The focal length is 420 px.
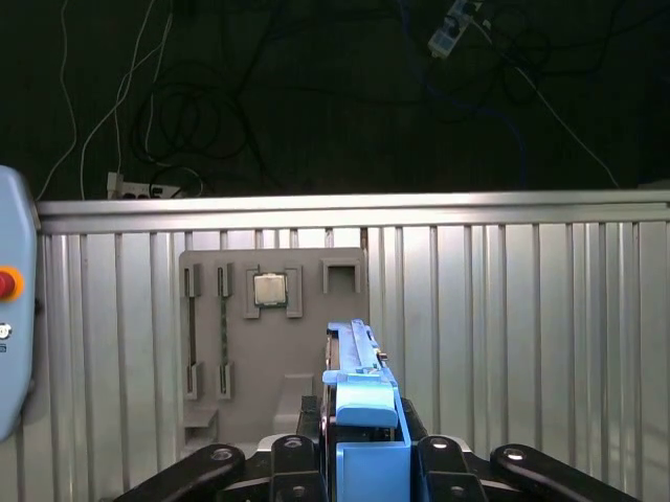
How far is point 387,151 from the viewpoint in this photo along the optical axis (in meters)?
1.324

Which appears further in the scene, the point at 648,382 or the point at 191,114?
the point at 191,114

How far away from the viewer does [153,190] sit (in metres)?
1.281

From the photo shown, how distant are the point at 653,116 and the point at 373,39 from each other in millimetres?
956

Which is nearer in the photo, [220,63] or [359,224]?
[359,224]

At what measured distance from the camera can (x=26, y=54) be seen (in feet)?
4.251

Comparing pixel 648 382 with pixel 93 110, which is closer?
pixel 648 382

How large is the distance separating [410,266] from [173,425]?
1.080 ft

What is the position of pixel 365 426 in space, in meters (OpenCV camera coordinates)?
(0.009, 0.051, 0.123)

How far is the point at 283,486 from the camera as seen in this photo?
3.53 inches

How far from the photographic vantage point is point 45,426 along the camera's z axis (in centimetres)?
46.9

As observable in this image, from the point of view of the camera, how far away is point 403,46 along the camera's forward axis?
131.4 cm

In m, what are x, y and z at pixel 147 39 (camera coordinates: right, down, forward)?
(-0.595, -0.689, 1.296)

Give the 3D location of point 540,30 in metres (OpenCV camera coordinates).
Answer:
(0.666, -0.731, 1.325)

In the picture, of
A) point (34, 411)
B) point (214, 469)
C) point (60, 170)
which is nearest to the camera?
point (214, 469)

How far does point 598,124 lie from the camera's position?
1.343m

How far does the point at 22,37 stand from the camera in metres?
1.295

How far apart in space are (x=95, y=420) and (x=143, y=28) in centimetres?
127.2

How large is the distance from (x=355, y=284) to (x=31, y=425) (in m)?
0.403

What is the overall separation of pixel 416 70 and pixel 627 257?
103.0cm

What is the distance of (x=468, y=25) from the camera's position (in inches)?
51.82

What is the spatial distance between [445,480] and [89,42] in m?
1.620

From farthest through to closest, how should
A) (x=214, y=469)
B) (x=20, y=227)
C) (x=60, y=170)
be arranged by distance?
(x=60, y=170) > (x=20, y=227) > (x=214, y=469)
